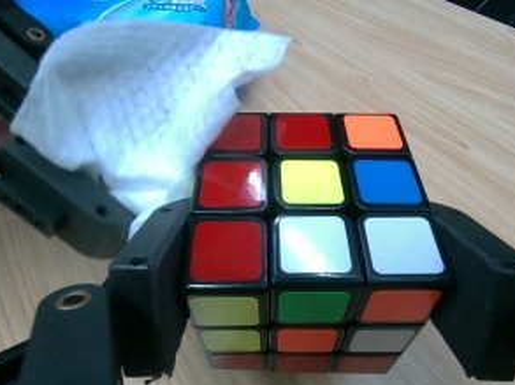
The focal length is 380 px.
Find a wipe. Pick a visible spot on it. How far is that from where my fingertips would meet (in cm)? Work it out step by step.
Where the fingertips would meet: pixel (296, 240), depth ~ 11.2 cm
Wipe: pixel (130, 104), depth ~ 9.9 cm
Ahead = object depth - fingertip depth = 9.9 - 11.2 = -1.3 cm
Right of the fingertips ~ -4.4 cm
Down from the fingertips ~ -3.6 cm
Total distance = sqrt(ahead**2 + right**2 + down**2) = sqrt((-1.3)**2 + (-4.4)**2 + (-3.6)**2) = 5.8 cm
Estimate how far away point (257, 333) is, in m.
0.08
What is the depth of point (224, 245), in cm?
7.4
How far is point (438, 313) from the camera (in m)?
0.08
